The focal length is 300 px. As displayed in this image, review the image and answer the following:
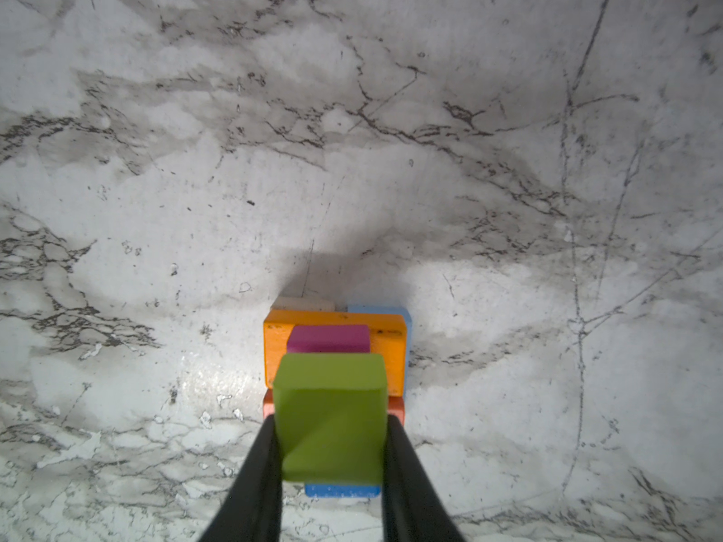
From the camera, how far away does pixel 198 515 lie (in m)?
0.175

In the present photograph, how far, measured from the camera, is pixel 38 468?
0.544 ft

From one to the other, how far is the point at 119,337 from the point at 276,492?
0.127m

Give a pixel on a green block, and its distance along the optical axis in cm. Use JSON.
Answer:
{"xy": [332, 408], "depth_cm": 8.2}

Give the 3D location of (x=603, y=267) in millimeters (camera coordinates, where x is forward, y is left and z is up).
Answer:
(149, -109, 2)

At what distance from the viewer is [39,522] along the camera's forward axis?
0.174 meters

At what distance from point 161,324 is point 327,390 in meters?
0.116

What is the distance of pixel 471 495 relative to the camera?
176mm

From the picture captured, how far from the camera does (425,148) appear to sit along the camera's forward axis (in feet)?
0.440

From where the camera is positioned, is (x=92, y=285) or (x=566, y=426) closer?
(x=92, y=285)

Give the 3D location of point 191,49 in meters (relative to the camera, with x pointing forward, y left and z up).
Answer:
(0.121, 0.073, 0.089)

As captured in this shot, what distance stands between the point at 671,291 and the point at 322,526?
8.31 inches

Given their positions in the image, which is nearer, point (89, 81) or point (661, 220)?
point (89, 81)

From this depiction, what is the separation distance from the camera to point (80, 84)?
4.80 inches

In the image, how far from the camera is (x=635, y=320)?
6.13 inches

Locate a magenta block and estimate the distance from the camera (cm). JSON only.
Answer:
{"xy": [330, 339], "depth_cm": 10.8}

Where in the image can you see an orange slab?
(279, 347)

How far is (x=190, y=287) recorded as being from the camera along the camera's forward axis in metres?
0.144

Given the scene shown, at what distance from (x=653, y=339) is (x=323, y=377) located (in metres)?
0.166
